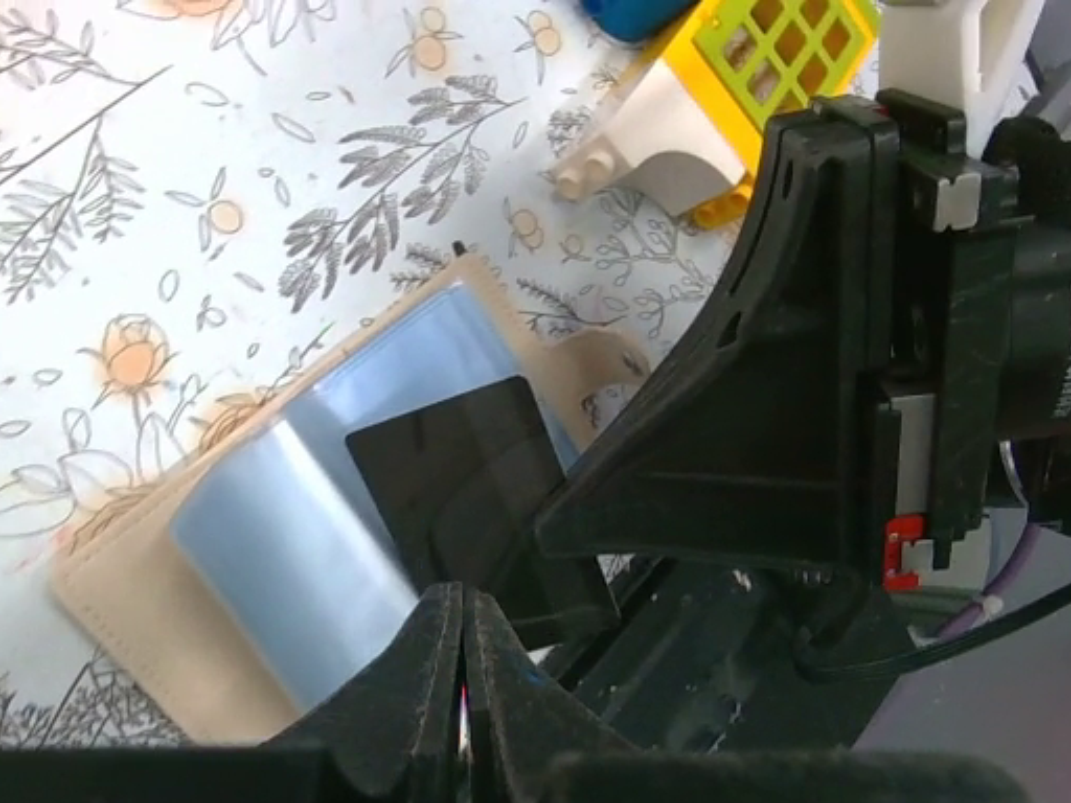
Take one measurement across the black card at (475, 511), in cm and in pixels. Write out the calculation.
Real size ~ 7.4 cm
Edges: (434, 405), (528, 647)
Size in pixels = sqrt((528 - 434)**2 + (647 - 405)**2) = 260 px
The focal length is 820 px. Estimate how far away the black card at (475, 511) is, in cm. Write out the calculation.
Distance = focal length * real size / size in pixels = 820 * 7.4 / 260 = 23.3 cm
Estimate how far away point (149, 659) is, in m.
0.216
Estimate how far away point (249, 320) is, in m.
0.230
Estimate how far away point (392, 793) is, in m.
0.042
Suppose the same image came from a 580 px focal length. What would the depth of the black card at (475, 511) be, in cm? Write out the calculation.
Distance = focal length * real size / size in pixels = 580 * 7.4 / 260 = 16.5 cm
